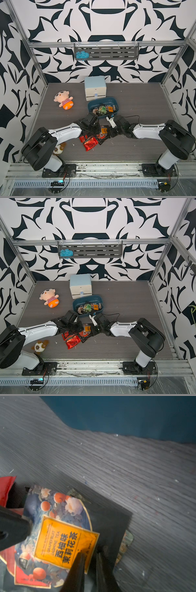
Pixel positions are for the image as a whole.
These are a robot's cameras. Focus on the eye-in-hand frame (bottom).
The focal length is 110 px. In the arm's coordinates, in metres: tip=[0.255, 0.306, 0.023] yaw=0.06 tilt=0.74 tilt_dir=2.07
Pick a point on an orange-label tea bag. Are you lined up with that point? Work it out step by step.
Orange-label tea bag: pixel (63, 540)
Where the gripper would land if lowered vertically: (94, 557)
Offset right in the picture ≈ -0.019 m
Offset up in the picture ≈ 0.014 m
Picture right, in the arm's axes = (cos(yaw), sin(yaw)) = (cos(0.06), sin(0.06)) = (0.998, 0.060)
Picture up, in the arm's axes = (-sin(yaw), cos(yaw)) = (-0.060, 0.998)
Move = offset right · picture right + offset up · picture up = -0.019 · (0.998, 0.060) + 0.014 · (-0.060, 0.998) = (-0.020, 0.013) m
Target = tip + move = (0.255, 0.306) + (-0.020, 0.013) = (0.235, 0.319) m
Length of the move = √((-0.020)² + 0.013²) = 0.024 m
Lined up (within 0.02 m)? 0.024 ≥ 0.02, so no
